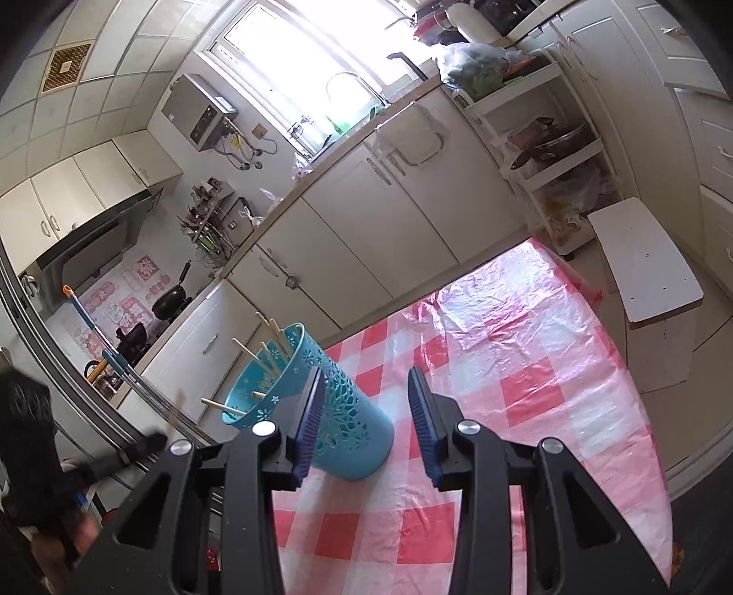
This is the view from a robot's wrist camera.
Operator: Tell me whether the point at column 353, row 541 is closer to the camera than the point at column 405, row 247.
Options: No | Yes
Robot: Yes
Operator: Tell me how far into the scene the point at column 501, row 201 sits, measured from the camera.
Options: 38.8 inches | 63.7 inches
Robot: 38.8 inches
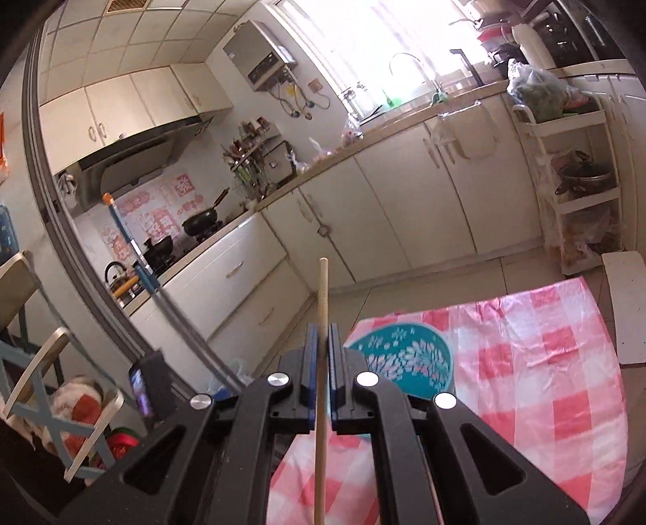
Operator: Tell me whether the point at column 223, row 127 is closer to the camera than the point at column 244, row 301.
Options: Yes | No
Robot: No
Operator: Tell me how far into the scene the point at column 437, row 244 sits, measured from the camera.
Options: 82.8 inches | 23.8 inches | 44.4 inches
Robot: 44.4 inches
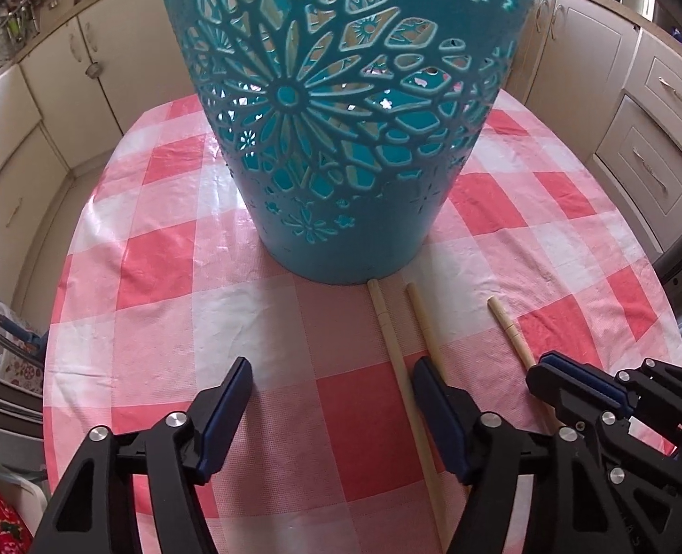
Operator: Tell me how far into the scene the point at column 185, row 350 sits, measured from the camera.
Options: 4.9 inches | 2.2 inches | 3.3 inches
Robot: 4.9 inches
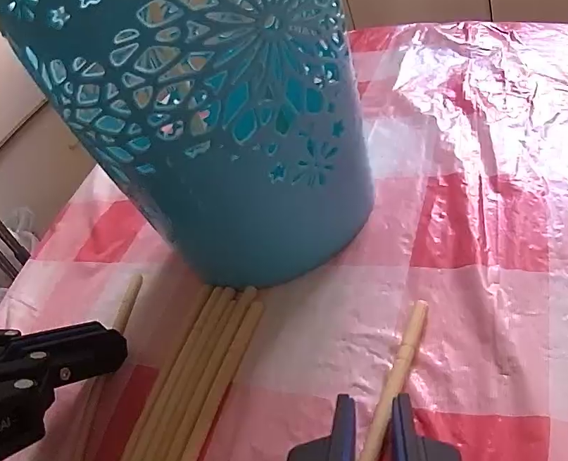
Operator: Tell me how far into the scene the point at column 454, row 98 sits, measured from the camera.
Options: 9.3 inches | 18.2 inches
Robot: 9.3 inches
